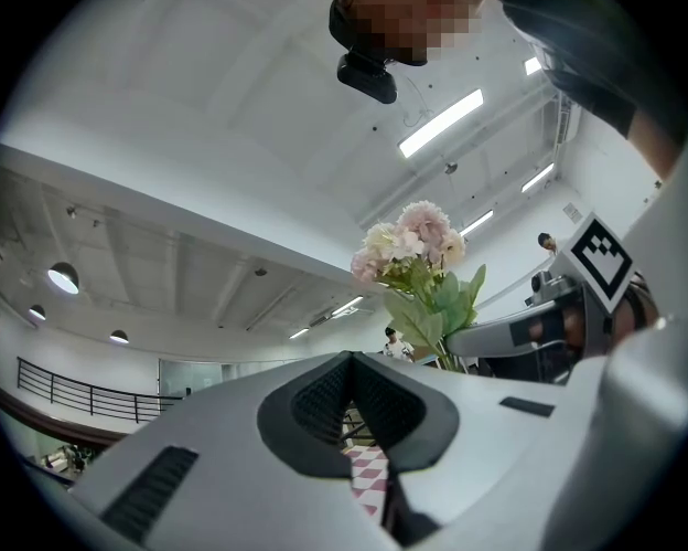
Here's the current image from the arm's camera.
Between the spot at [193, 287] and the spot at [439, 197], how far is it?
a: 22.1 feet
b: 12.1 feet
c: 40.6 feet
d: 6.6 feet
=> a
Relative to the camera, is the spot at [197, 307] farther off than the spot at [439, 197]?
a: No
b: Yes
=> b
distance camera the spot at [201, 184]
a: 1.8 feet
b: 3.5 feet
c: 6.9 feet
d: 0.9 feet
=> b
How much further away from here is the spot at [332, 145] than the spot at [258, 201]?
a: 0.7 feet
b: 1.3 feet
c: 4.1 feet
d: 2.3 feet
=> d
